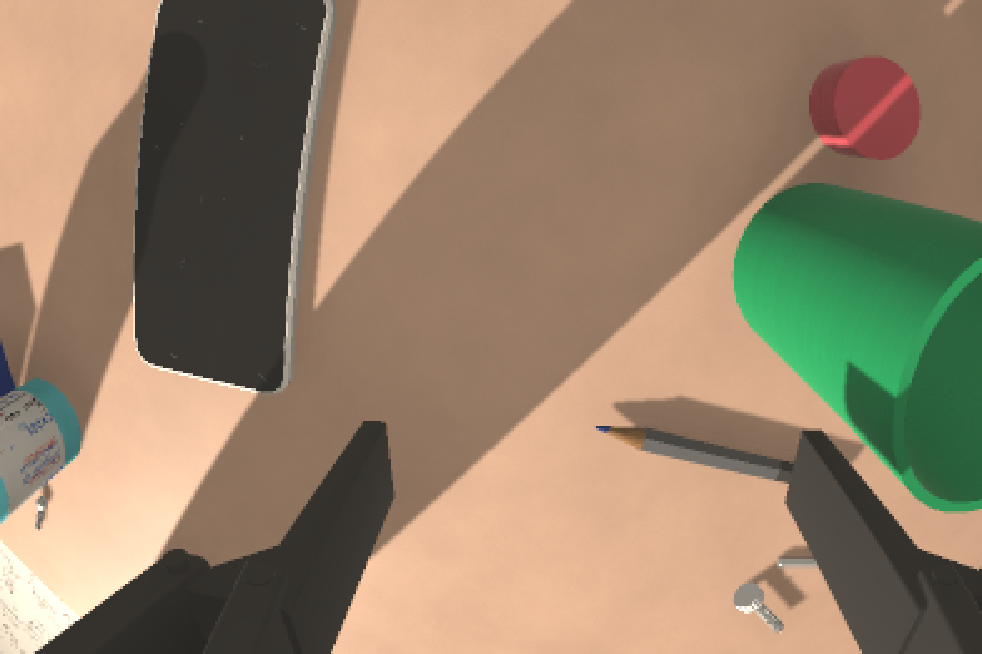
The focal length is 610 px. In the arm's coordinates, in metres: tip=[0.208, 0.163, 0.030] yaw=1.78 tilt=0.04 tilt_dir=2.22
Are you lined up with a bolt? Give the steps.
Bolt: at (750, 600)
Going straight down, the gripper lands at: (571, 330)
Offset right in the image ≈ 0.089 m
Offset up in the image ≈ -0.127 m
Image right, in the arm's axes = (cos(yaw), sin(yaw)) = (cos(1.78), sin(1.78)) = (-0.208, 0.978)
Image up, in the arm's axes = (-sin(yaw), cos(yaw)) = (-0.978, -0.208)
Move = offset right × image right + offset up × image up = 0.089 × (-0.208, 0.978) + (-0.127) × (-0.978, -0.208) = (0.106, 0.113) m
Goal = tip + move = (0.208, 0.163) + (0.106, 0.113) = (0.314, 0.276) m
Length of the move = √(0.106² + 0.113²) = 0.155 m
Lined up (within 0.02 m)? 0.155 ≥ 0.02, so no
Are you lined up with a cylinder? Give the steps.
Cylinder: at (865, 109)
Going straight down, the gripper lands at: (571, 330)
Offset right in the image ≈ 0.097 m
Offset up in the image ≈ 0.088 m
Image right, in the arm's axes = (cos(yaw), sin(yaw)) = (cos(1.78), sin(1.78)) = (-0.208, 0.978)
Image up, in the arm's axes = (-sin(yaw), cos(yaw)) = (-0.978, -0.208)
Move = offset right × image right + offset up × image up = 0.097 × (-0.208, 0.978) + 0.088 × (-0.978, -0.208) = (-0.106, 0.077) m
Goal = tip + move = (0.208, 0.163) + (-0.106, 0.077) = (0.102, 0.240) m
Length of the move = √((-0.106)² + 0.077²) = 0.131 m
Lined up (within 0.02 m)? 0.131 ≥ 0.02, so no
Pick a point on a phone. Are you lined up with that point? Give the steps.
Phone: at (226, 179)
Going straight down, the gripper lands at: (571, 330)
Offset right in the image ≈ -0.127 m
Offset up in the image ≈ 0.059 m
Image right, in the arm's axes = (cos(yaw), sin(yaw)) = (cos(1.78), sin(1.78)) = (-0.208, 0.978)
Image up, in the arm's axes = (-sin(yaw), cos(yaw)) = (-0.978, -0.208)
Move = offset right × image right + offset up × image up = -0.127 × (-0.208, 0.978) + 0.059 × (-0.978, -0.208) = (-0.031, -0.136) m
Goal = tip + move = (0.208, 0.163) + (-0.031, -0.136) = (0.177, 0.027) m
Length of the move = √((-0.031)² + (-0.136)²) = 0.139 m
Lined up (within 0.02 m)? 0.139 ≥ 0.02, so no
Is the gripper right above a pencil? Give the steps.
Pencil: at (702, 452)
Going straight down, the gripper lands at: (571, 330)
Offset right in the image ≈ 0.053 m
Offset up in the image ≈ -0.046 m
Image right, in the arm's axes = (cos(yaw), sin(yaw)) = (cos(1.78), sin(1.78)) = (-0.208, 0.978)
Image up, in the arm's axes = (-sin(yaw), cos(yaw)) = (-0.978, -0.208)
Move = offset right × image right + offset up × image up = 0.053 × (-0.208, 0.978) + (-0.046) × (-0.978, -0.208) = (0.034, 0.061) m
Goal = tip + move = (0.208, 0.163) + (0.034, 0.061) = (0.242, 0.224) m
Length of the move = √(0.034² + 0.061²) = 0.070 m
Lined up (within 0.02 m)? 0.070 ≥ 0.02, so no
